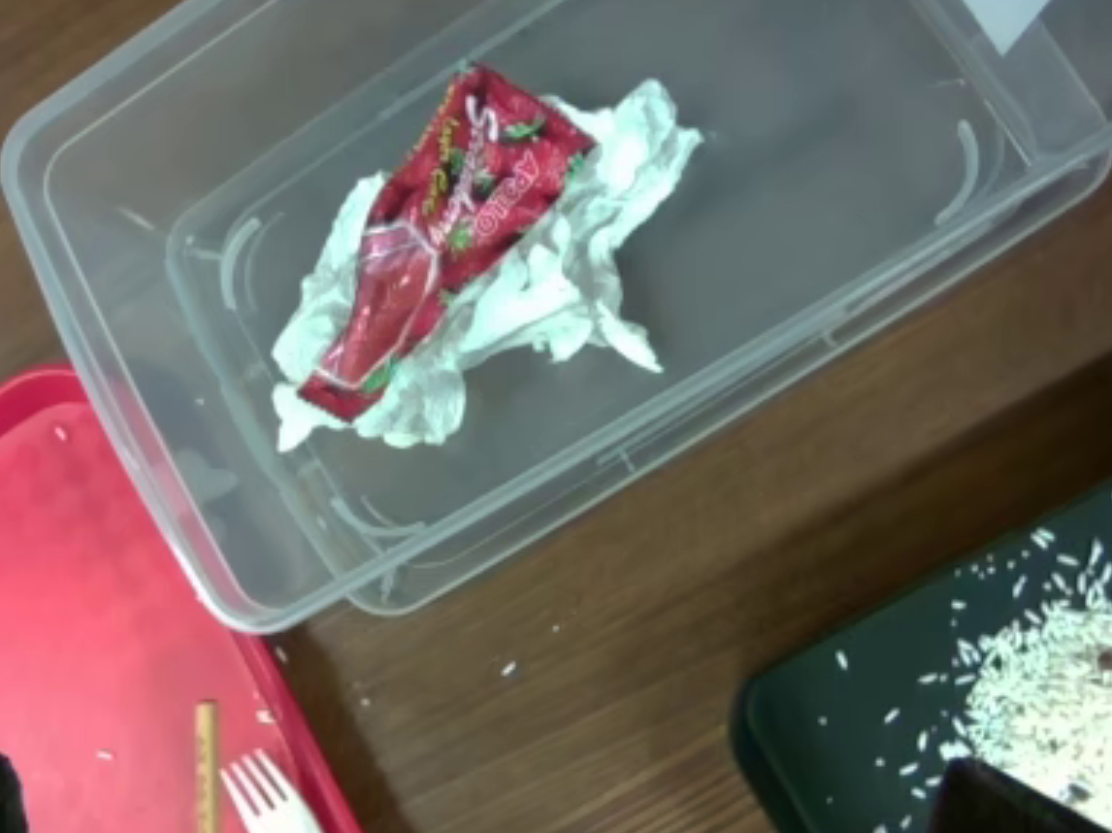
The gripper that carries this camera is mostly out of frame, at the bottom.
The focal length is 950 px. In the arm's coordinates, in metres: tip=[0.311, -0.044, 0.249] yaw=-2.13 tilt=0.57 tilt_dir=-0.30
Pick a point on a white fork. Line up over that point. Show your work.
White fork: at (280, 822)
Spot straight below the gripper: (594, 635)
Gap right in the picture ≈ -0.117 m
Gap up in the picture ≈ -0.071 m
Picture right, in the arm's axes = (cos(yaw), sin(yaw)) = (cos(-2.13), sin(-2.13)) = (-0.531, -0.848)
Picture up, in the arm's axes = (-sin(yaw), cos(yaw)) = (0.848, -0.531)
Move = gap right × picture right + gap up × picture up = -0.117 × (-0.531, -0.848) + (-0.071) × (0.848, -0.531) = (0.002, 0.137) m
Target = tip + move = (0.311, -0.044) + (0.002, 0.137) = (0.313, 0.093) m
Distance to move = √(0.002² + 0.137²) = 0.137 m
Already lined up (within 0.02 m)? 0.137 ≥ 0.02, so no
